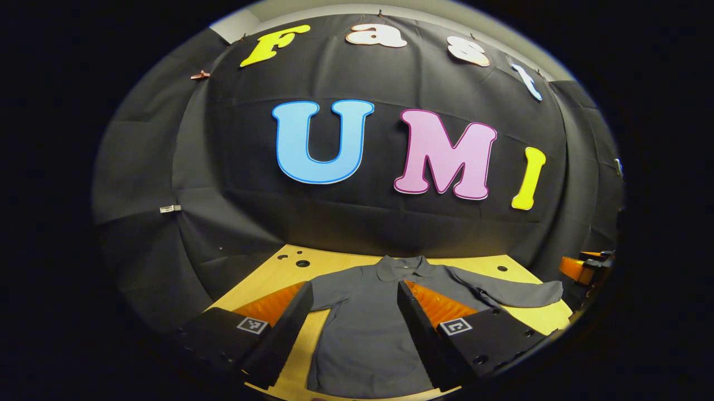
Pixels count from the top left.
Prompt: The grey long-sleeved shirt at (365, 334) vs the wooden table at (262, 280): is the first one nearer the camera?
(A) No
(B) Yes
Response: (B) Yes

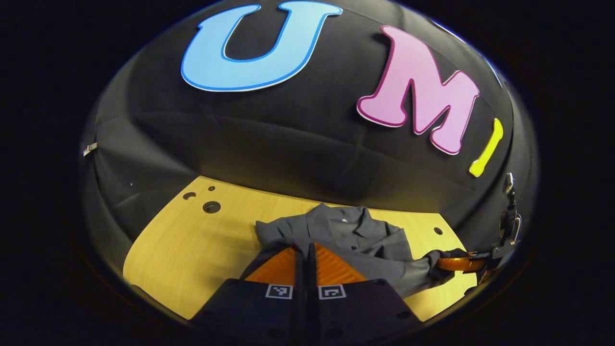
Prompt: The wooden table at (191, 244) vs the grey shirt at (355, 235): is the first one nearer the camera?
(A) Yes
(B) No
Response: (A) Yes

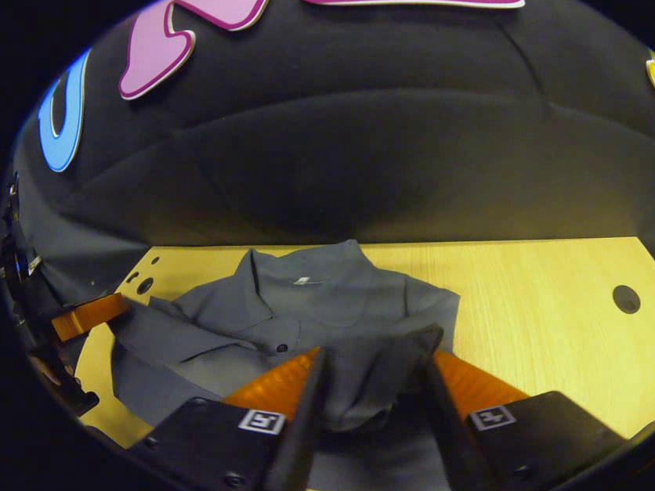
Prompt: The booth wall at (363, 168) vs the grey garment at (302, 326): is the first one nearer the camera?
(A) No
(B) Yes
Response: (B) Yes

